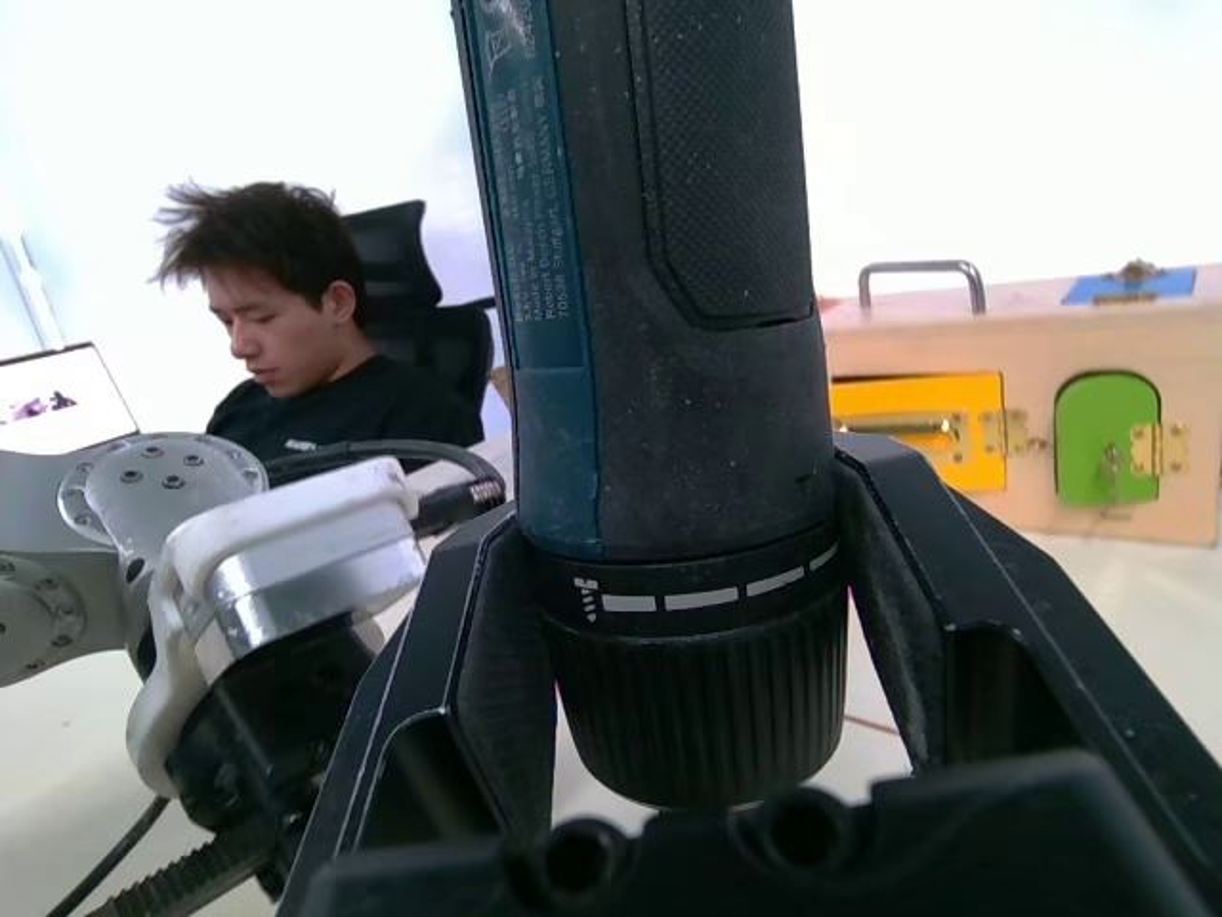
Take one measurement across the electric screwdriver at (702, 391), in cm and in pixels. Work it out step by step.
Real span ≈ 3.3 cm
Edges: (515, 409), (825, 380)
Span in pixels = √((825 − 515)² + (409 − 380)²) = 311 px
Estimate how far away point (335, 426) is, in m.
0.97
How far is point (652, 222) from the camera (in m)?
0.07
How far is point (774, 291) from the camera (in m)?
0.07
